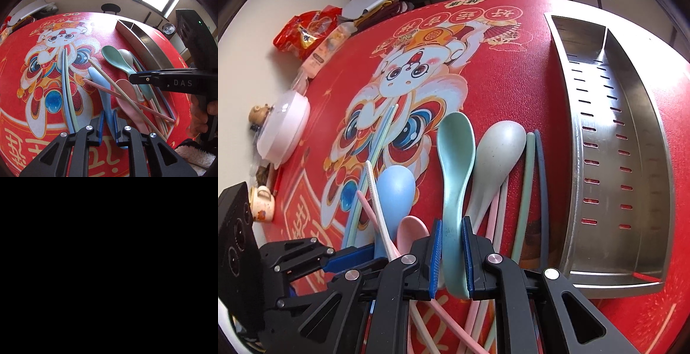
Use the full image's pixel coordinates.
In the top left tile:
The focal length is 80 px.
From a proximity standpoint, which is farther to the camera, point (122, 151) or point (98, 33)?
point (98, 33)

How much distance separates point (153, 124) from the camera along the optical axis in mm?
145

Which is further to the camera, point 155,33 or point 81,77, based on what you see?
point 155,33

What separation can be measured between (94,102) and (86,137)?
7.5cm

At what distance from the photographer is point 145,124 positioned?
0.136 m

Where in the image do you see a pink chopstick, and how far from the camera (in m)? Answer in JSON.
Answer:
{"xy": [109, 90], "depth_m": 0.119}

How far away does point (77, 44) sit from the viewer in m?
0.181

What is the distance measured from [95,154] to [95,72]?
0.459 feet

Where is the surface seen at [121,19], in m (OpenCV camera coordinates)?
(0.053, -0.285, 0.245)

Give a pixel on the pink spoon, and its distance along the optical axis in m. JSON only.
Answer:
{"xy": [125, 106], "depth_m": 0.137}

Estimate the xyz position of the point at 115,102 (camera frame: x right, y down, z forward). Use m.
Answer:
(0.013, 0.022, 0.144)

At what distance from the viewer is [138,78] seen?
12.9 cm

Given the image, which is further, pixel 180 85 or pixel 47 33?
pixel 47 33

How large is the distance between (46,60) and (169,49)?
59.5 centimetres

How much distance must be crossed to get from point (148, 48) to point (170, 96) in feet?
0.614

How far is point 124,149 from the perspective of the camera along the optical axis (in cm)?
11.4

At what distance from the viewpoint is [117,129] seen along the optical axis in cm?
8.0

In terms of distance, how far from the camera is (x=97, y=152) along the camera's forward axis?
0.104m

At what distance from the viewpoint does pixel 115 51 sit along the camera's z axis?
169mm
